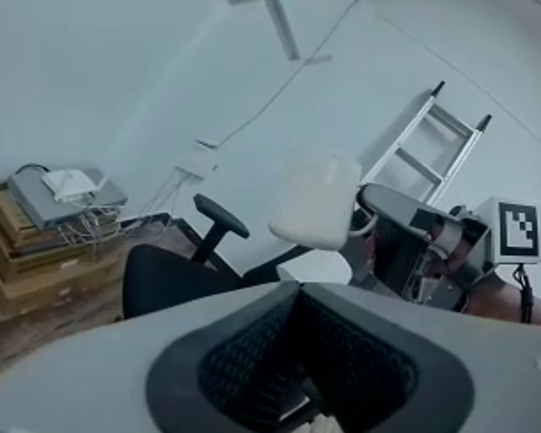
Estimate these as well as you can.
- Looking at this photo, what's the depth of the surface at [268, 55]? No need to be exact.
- 1.3 m, roughly.
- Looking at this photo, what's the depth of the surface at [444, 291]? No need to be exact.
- 0.2 m, roughly.
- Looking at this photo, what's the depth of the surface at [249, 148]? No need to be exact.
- 1.6 m, roughly.
